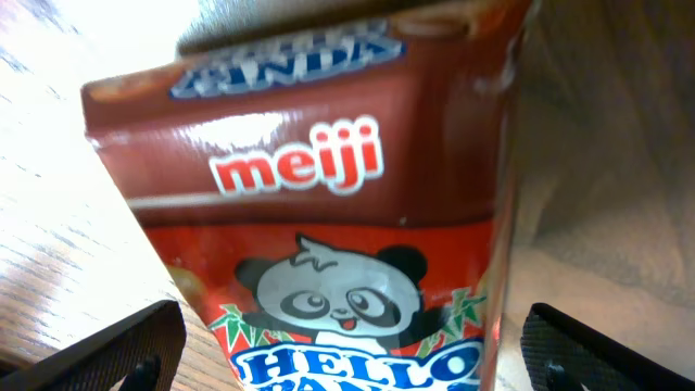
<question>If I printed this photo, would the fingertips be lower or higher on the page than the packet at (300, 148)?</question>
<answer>Lower.</answer>
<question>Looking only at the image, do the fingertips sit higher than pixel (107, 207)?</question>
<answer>No.</answer>
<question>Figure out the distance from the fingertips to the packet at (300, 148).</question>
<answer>Approximately 6 cm.</answer>
